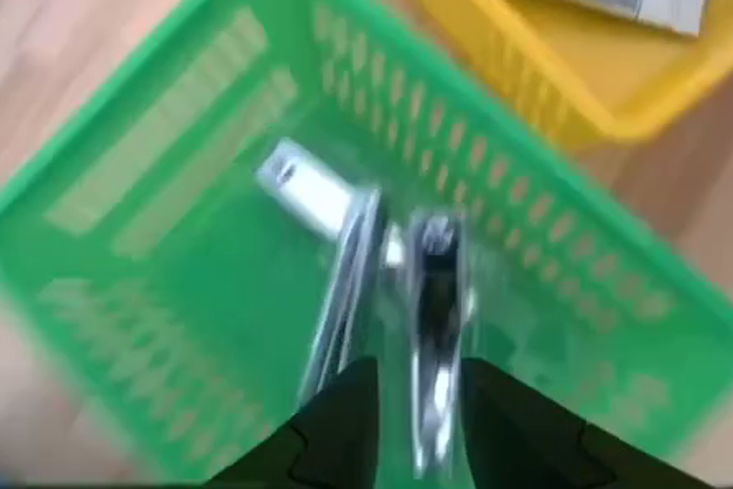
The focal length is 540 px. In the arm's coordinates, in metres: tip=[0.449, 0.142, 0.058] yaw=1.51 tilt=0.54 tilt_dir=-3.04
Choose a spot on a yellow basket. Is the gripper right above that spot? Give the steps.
Yellow basket: pixel (597, 74)
Spot straight below the gripper: (424, 387)
Gap right in the picture ≈ 0.057 m
Gap up in the picture ≈ 0.098 m
Picture right, in the arm's axes = (cos(yaw), sin(yaw)) = (cos(1.51), sin(1.51)) = (0.061, 0.998)
Picture up, in the arm's axes = (-sin(yaw), cos(yaw)) = (-0.998, 0.061)
Move = gap right · picture right + gap up · picture up = 0.057 · (0.061, 0.998) + 0.098 · (-0.998, 0.061) = (-0.094, 0.063) m
Target = tip + move = (0.449, 0.142) + (-0.094, 0.063) = (0.355, 0.205) m
Length of the move = √((-0.094)² + 0.063²) = 0.113 m
Lined up (within 0.02 m)? 0.113 ≥ 0.02, so no
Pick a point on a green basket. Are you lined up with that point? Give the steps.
Green basket: pixel (158, 270)
Spot straight below the gripper: (424, 387)
Gap right in the picture ≈ -0.084 m
Gap up in the picture ≈ 0.038 m
Picture right, in the arm's axes = (cos(yaw), sin(yaw)) = (cos(1.51), sin(1.51)) = (0.061, 0.998)
Picture up, in the arm's axes = (-sin(yaw), cos(yaw)) = (-0.998, 0.061)
Move = gap right · picture right + gap up · picture up = -0.084 · (0.061, 0.998) + 0.038 · (-0.998, 0.061) = (-0.043, -0.082) m
Target = tip + move = (0.449, 0.142) + (-0.043, -0.082) = (0.406, 0.060) m
Length of the move = √((-0.043)² + (-0.082)²) = 0.093 m
Lined up (within 0.02 m)? 0.093 ≥ 0.02, so no
